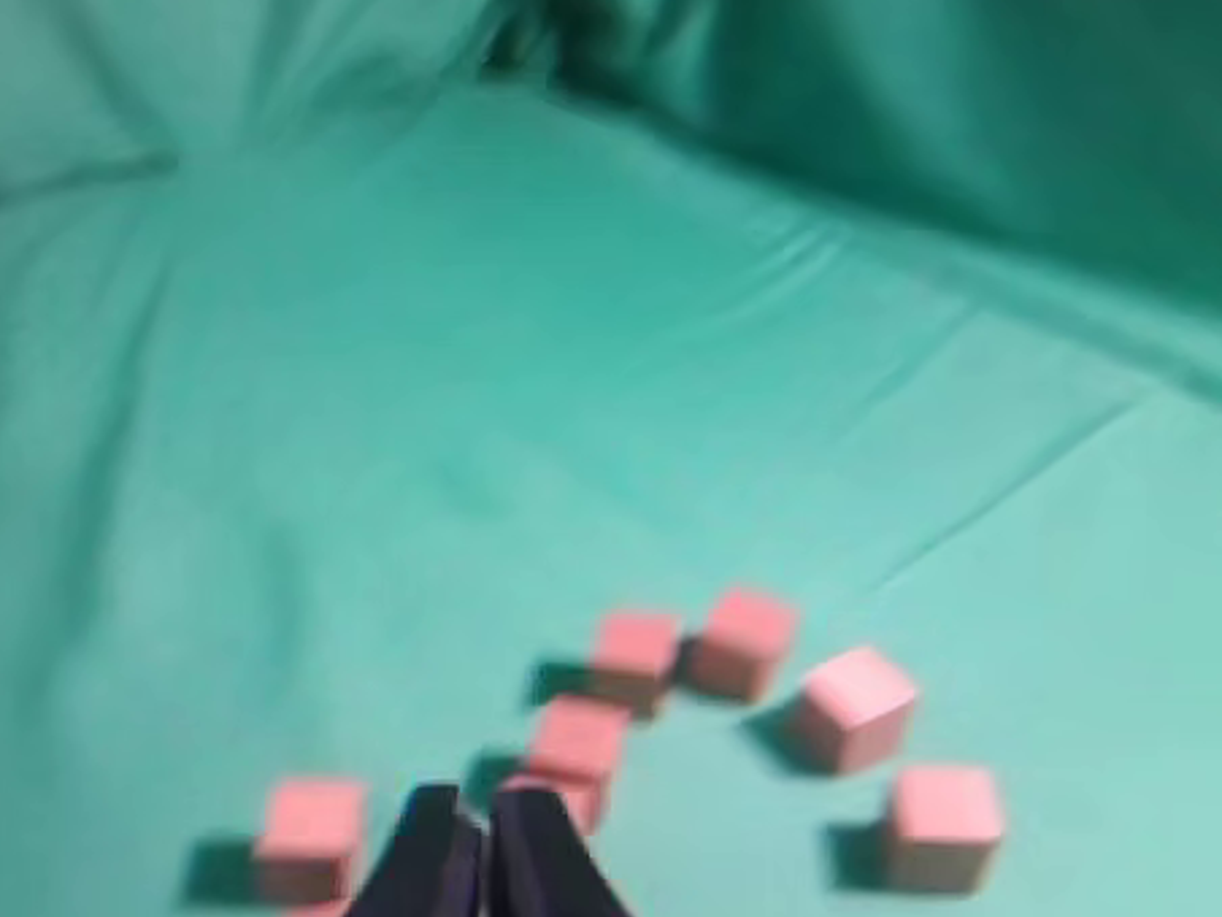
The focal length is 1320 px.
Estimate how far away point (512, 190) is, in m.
0.95
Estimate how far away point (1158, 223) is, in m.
0.77
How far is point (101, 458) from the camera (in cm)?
67.1
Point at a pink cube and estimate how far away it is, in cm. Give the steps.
Position in the image: (947, 815)
Endpoints: (946, 766), (946, 891)
Size in pixels = 891 − 766 = 125 px
Actual size ≈ 4.1 cm
Depth = focal length × actual size ÷ size in pixels = 1320 × 4.1 ÷ 125 = 43.3 cm
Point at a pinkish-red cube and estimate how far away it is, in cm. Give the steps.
Position in the image: (633, 655)
Endpoints: (597, 649), (672, 671)
Size in pixels = √((672 − 597)² + (671 − 649)²) = 78 px
Actual size ≈ 3.0 cm
Depth = focal length × actual size ÷ size in pixels = 1320 × 3.0 ÷ 78 = 50.8 cm
